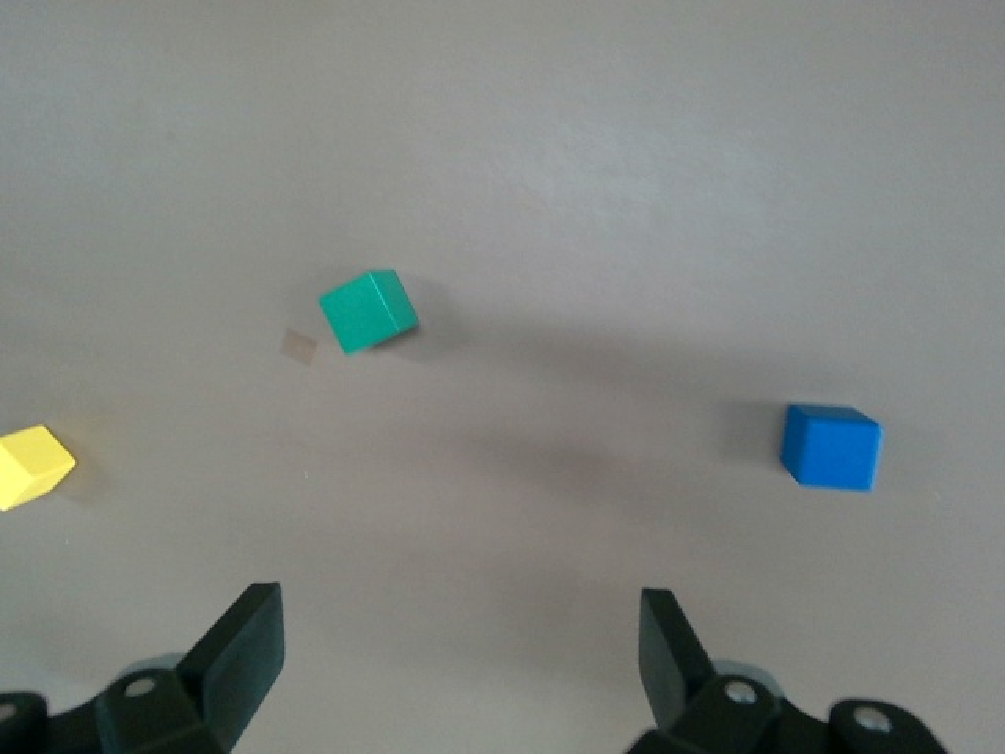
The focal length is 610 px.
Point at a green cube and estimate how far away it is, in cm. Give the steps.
Pixel: (368, 310)
Edge pixels: (333, 328), (405, 292)
Span in pixels = sqrt((405 - 333)^2 + (328 - 292)^2) = 80 px
True span: about 6.3 cm
Depth = focal length * true span / span in pixels = 610 * 6.3 / 80 = 48.0 cm
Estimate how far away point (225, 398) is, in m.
0.54
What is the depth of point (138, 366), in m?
0.55
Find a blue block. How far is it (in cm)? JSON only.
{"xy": [833, 443], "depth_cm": 41.9}
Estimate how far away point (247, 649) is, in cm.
12.9
